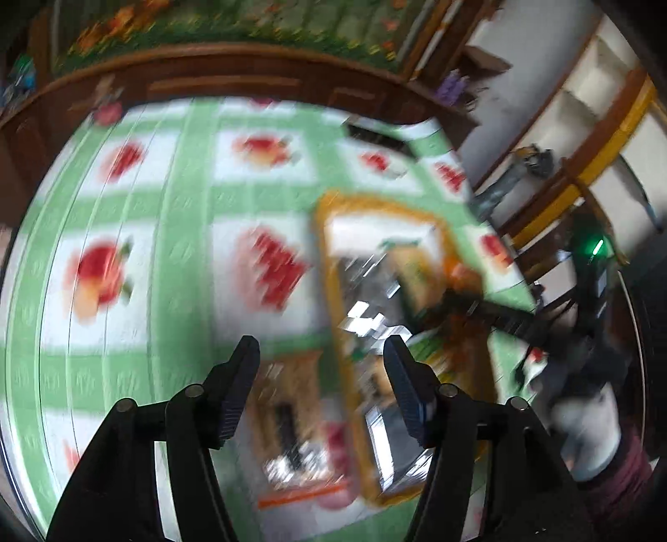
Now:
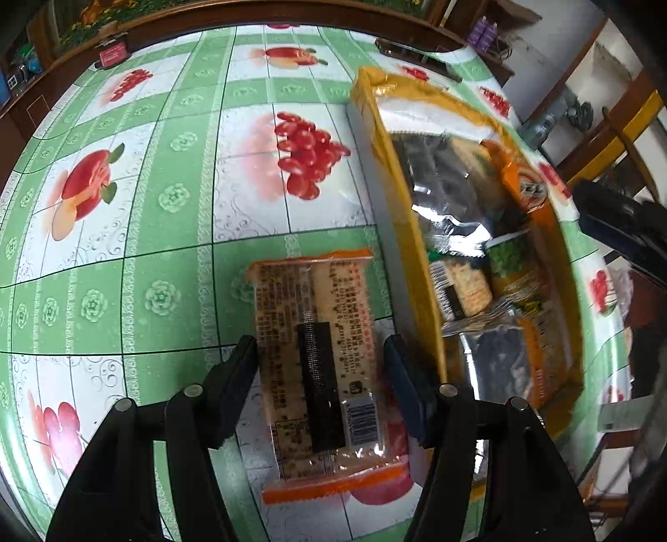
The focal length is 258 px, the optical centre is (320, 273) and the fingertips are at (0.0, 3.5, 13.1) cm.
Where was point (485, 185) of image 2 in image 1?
[416, 287]
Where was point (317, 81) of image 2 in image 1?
[288, 187]
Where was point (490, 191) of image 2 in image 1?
[419, 293]
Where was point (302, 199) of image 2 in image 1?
[273, 313]
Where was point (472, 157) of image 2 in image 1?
[408, 261]
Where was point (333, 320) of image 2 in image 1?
[296, 401]
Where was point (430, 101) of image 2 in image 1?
[378, 212]
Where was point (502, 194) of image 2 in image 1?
[429, 292]
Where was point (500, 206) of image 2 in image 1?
[424, 305]
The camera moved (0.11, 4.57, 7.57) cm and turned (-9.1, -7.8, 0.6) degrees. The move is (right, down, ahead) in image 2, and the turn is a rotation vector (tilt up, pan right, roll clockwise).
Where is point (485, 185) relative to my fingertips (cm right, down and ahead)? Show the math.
In image 1: (416, 287)
Lens distortion: too large to triangulate
Estimated depth ≈ 15.7 cm
Right of the camera ≈ 12.5 cm
Down from the camera ≈ -6.7 cm
From the fingertips = (right, down, depth) − fingertips = (12.5, -6.7, 15.7) − (0.0, 3.5, 13.1) = (12.5, -10.2, 2.6) cm
Would the fingertips close on that exact spot? no
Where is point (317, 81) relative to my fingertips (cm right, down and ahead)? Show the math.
In image 1: (288, 187)
Lens distortion: too large to triangulate
Estimated depth ≈ 21.8 cm
Right of the camera ≈ -0.3 cm
Down from the camera ≈ -20.5 cm
From the fingertips = (right, down, depth) − fingertips = (-0.3, -20.5, 21.8) − (0.0, 3.5, 13.1) = (-0.3, -24.0, 8.7) cm
Would the fingertips close on that exact spot? no
